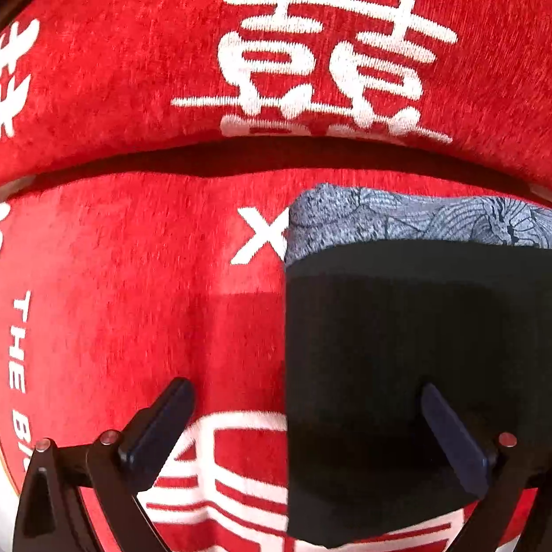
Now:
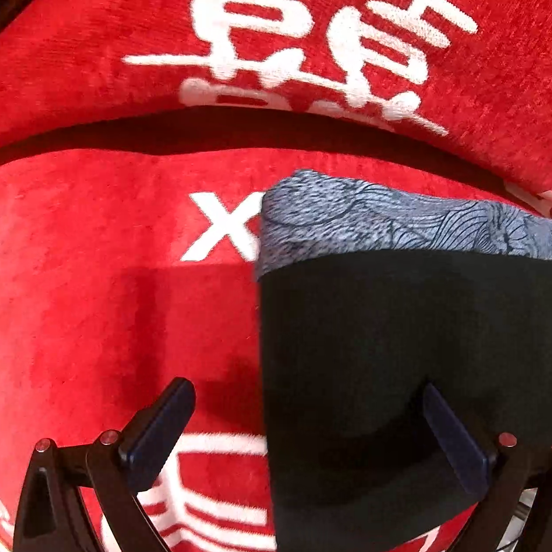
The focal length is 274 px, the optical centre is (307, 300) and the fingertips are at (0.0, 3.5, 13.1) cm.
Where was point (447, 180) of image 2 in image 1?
[467, 186]
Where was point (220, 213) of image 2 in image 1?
[262, 224]
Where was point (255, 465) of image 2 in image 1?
[281, 442]
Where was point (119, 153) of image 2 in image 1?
[176, 175]
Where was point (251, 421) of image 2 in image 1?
[280, 401]
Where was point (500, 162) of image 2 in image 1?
[511, 162]
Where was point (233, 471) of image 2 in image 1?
[261, 448]
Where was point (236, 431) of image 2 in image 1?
[267, 409]
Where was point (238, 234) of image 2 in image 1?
[277, 241]
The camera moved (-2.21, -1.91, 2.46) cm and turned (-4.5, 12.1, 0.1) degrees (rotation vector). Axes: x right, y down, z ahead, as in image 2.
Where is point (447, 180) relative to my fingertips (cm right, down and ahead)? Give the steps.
In image 1: (467, 186)
Lens distortion: too large to triangulate
Estimated depth ~ 21.4 cm
Right of the camera ~ 13.1 cm
Down from the camera ~ -11.2 cm
Offset = (right, down, depth) - fingertips = (13.1, -11.2, 21.4) - (0.0, 3.5, 13.1) = (13.1, -14.7, 8.3) cm
Is that point where the fingertips would close? no
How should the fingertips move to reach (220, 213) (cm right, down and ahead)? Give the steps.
In image 1: (262, 224)
Lens distortion: too large to triangulate
Estimated depth ~ 17.1 cm
Right of the camera ~ -5.8 cm
Down from the camera ~ -5.8 cm
Offset = (right, down, depth) - fingertips = (-5.8, -5.8, 17.1) - (0.0, 3.5, 13.1) = (-5.8, -9.3, 4.0) cm
Is that point where the fingertips would close? no
